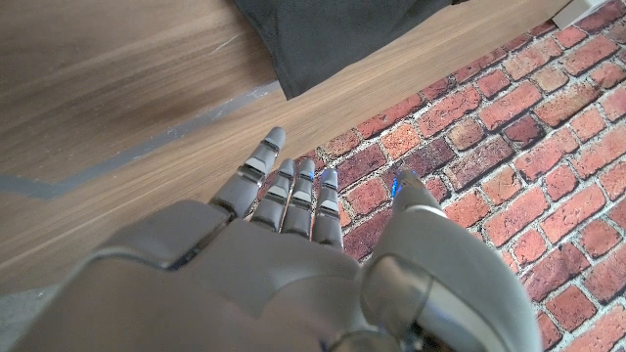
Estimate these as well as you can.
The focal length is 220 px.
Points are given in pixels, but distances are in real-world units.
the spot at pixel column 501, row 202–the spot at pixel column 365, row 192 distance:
31.1 cm.
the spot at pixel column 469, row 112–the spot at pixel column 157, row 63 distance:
63.7 cm.
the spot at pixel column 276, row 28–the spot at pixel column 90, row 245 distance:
39.4 cm.
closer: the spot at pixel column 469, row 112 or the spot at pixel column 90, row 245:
The spot at pixel column 90, row 245.
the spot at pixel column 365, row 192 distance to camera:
49.9 cm.
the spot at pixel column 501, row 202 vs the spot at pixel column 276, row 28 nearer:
The spot at pixel column 276, row 28.
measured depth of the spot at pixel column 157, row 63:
14.9 cm.
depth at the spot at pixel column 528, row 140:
53.1 cm.
